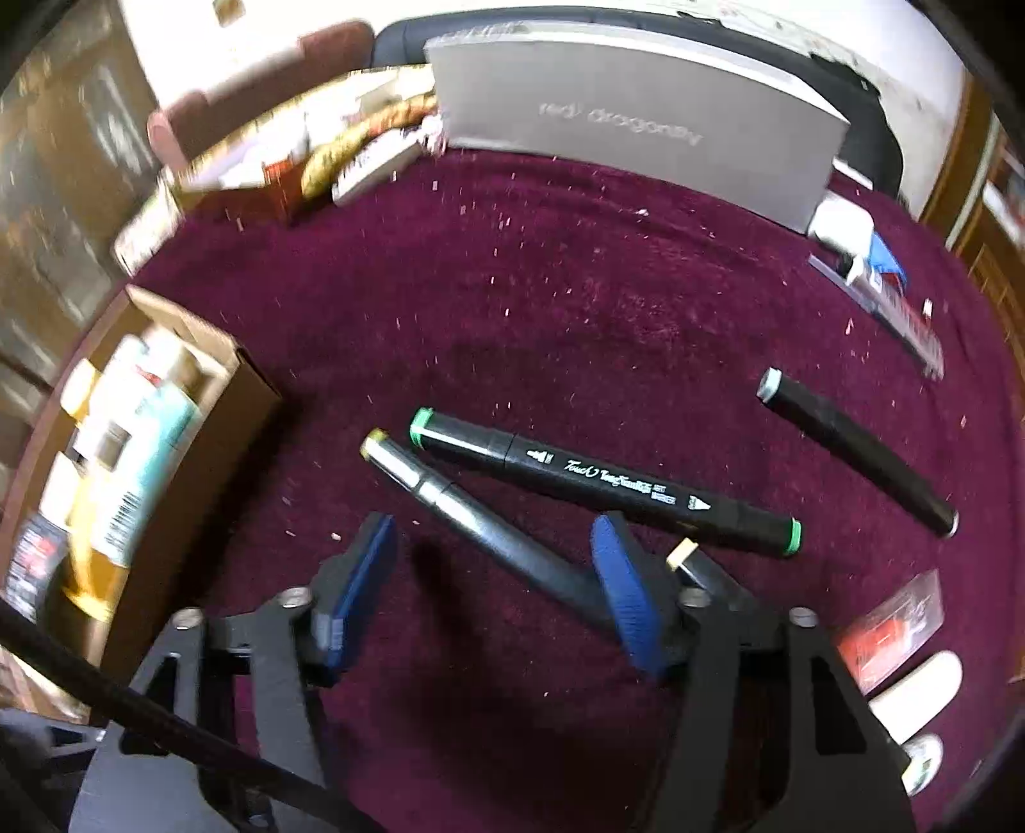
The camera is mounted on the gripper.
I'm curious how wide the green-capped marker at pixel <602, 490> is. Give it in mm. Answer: 16
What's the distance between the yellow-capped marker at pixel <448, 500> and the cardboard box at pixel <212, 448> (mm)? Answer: 103
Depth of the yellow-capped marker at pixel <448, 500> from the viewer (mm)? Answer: 125
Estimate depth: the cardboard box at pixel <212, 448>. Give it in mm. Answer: 133
